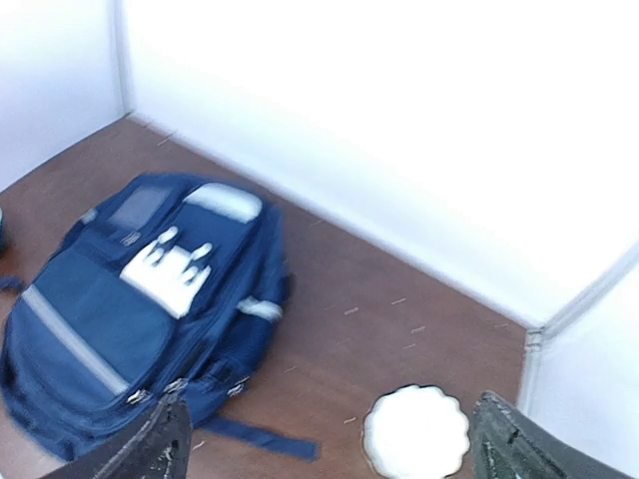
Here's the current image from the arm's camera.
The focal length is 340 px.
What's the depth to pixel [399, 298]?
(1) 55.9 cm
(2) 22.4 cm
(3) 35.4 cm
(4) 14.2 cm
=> 1
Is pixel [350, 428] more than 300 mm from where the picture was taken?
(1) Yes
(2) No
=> 1
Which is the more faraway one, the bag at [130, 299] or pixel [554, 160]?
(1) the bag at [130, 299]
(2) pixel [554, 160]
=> 2
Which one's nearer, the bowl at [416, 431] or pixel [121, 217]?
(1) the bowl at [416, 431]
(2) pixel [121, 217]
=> 1
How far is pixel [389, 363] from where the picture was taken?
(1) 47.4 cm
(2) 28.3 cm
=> 1
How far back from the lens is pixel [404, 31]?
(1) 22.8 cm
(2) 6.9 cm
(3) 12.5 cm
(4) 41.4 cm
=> 4
